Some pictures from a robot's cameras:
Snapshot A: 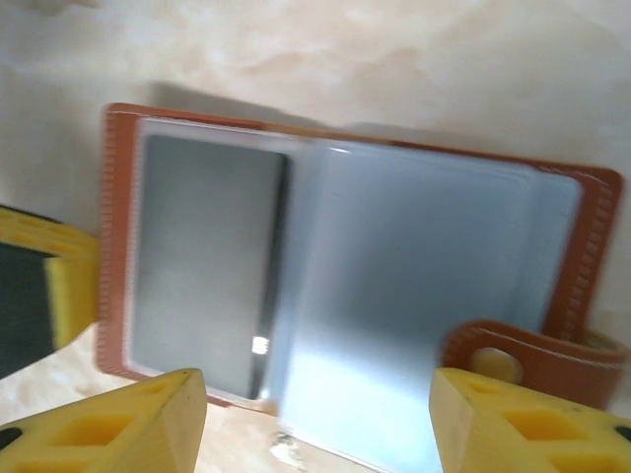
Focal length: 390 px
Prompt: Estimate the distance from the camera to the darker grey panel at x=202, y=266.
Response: The camera sees the darker grey panel at x=202, y=266 at a depth of 5.2 in.

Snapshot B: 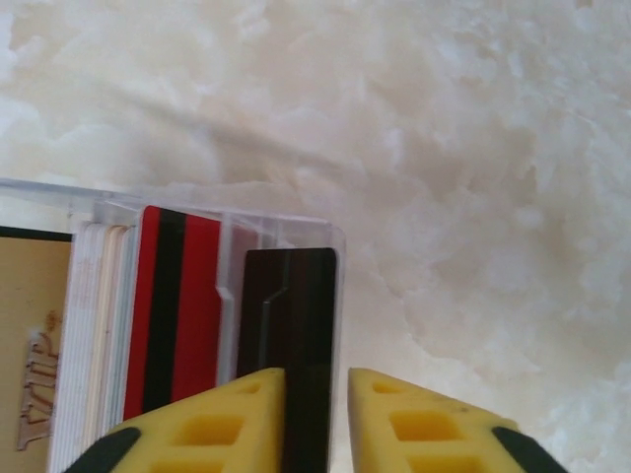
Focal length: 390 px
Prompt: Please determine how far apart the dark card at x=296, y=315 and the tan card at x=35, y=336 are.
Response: The tan card at x=35, y=336 lies at a distance from the dark card at x=296, y=315 of about 3.8 in.

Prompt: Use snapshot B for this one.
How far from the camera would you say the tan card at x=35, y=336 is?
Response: The distance between the camera and the tan card at x=35, y=336 comes out to 5.1 in.

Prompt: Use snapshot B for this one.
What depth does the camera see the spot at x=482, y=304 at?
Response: The distance from the camera to the spot at x=482, y=304 is 7.4 in.

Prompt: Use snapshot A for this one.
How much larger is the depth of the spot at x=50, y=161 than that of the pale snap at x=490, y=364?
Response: Compared with the pale snap at x=490, y=364, the spot at x=50, y=161 is farther from the lens by 3.7 in.

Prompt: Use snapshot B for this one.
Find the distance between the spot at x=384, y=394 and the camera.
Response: The spot at x=384, y=394 is at a depth of 3.0 in.

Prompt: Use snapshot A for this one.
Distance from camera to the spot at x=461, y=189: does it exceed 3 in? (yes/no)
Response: yes

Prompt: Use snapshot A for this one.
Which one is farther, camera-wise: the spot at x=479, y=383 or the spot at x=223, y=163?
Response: From the camera's viewpoint, the farther of the spot at x=479, y=383 and the spot at x=223, y=163 is the spot at x=223, y=163.

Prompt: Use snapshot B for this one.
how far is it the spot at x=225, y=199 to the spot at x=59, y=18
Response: distance from the spot at x=225, y=199 to the spot at x=59, y=18 is roughly 3.8 in

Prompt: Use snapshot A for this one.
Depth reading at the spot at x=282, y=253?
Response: The distance between the camera and the spot at x=282, y=253 comes out to 4.9 in.

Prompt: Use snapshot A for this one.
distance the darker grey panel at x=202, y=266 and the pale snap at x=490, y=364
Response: A string stretched from the darker grey panel at x=202, y=266 to the pale snap at x=490, y=364 would measure 3.6 in.

